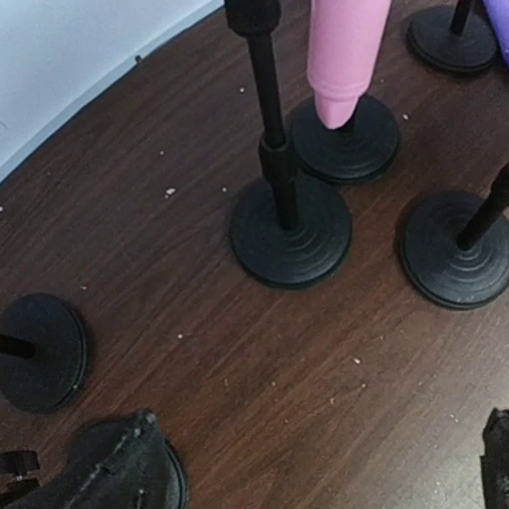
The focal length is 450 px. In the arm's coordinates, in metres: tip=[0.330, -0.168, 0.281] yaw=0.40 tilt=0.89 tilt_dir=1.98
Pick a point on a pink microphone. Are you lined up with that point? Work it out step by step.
Pink microphone: at (351, 8)
Spot straight below the gripper: (330, 423)
Error right in the picture ≈ 0.010 m
Error up in the picture ≈ 0.147 m
Picture right, in the arm's axes = (cos(yaw), sin(yaw)) = (cos(0.40), sin(0.40)) = (0.921, 0.389)
Picture up, in the arm's axes = (-sin(yaw), cos(yaw)) = (-0.389, 0.921)
Move = error right · picture right + error up · picture up = 0.010 · (0.921, 0.389) + 0.147 · (-0.389, 0.921) = (-0.048, 0.139) m
New position = tip + move = (0.330, -0.168) + (-0.048, 0.139) = (0.282, -0.029) m
Distance to move = √((-0.048)² + 0.139²) = 0.147 m
Lined up (within 0.02 m)? 0.147 ≥ 0.02, so no
